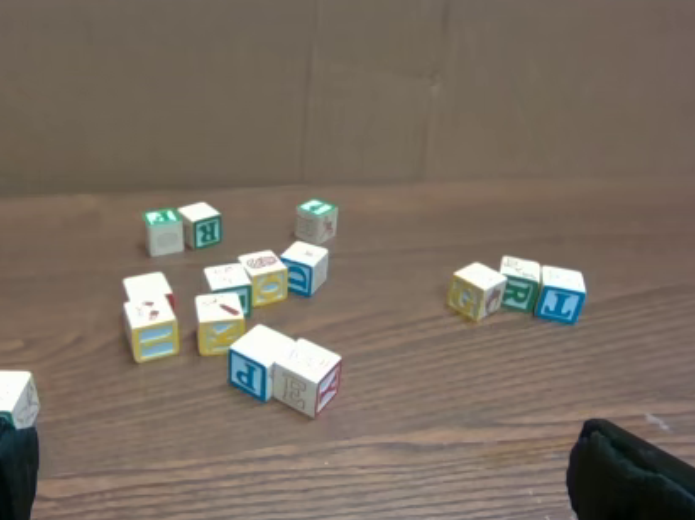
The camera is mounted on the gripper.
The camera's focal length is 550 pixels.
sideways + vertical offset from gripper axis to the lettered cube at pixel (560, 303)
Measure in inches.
To center the lettered cube at pixel (560, 303) on the tool axis, the gripper moves 8.3 in to the right and 5.6 in down.
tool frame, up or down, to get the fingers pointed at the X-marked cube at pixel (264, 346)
To aim directly at the X-marked cube at pixel (264, 346), the end effector must shift, in its own frame, down.
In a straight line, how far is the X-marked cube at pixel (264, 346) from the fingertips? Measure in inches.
The distance from the fingertips to the X-marked cube at pixel (264, 346) is 9.6 in.
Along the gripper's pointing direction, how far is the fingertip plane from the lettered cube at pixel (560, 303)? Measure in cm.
The approach-axis offset between the TCP and the lettered cube at pixel (560, 303) is 28.8 cm.
